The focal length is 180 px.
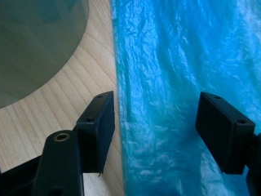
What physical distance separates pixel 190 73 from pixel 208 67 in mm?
14

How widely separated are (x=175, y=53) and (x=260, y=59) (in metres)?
0.063

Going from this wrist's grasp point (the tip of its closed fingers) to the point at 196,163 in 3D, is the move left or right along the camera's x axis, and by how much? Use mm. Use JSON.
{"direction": "right", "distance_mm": 26}

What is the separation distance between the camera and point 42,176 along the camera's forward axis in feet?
0.161

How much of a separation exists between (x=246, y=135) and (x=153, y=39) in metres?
0.092

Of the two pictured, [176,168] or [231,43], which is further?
[231,43]

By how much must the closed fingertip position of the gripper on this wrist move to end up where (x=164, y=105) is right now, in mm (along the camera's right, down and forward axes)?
(9, -1, 5)

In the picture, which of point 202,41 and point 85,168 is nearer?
point 85,168

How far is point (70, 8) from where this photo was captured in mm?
107

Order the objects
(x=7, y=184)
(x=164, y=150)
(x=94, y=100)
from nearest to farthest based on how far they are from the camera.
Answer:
(x=7, y=184) < (x=94, y=100) < (x=164, y=150)

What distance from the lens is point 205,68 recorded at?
0.124 metres

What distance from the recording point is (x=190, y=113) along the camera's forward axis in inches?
4.51

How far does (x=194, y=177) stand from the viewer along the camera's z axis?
102 mm

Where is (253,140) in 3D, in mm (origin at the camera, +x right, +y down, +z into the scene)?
(47, 16, 65)

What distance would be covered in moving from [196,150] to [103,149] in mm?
62

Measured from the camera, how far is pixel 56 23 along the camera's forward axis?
0.100 meters

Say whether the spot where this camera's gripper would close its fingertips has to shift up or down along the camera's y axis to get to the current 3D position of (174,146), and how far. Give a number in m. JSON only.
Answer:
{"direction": "down", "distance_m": 0.024}

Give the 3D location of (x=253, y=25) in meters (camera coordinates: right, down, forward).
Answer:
(0.097, -0.058, 0.134)

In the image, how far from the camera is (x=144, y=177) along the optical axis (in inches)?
4.08

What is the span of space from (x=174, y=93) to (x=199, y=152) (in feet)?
0.133

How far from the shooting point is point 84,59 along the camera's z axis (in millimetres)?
129

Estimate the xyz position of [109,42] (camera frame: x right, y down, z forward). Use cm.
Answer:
(-1.5, -4.1, 13.3)

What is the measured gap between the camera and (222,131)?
0.072 metres

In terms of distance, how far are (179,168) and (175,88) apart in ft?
0.167

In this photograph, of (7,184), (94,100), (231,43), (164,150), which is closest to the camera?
(7,184)

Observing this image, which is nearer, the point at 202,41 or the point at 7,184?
the point at 7,184

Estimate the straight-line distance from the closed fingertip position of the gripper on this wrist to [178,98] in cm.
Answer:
2.0
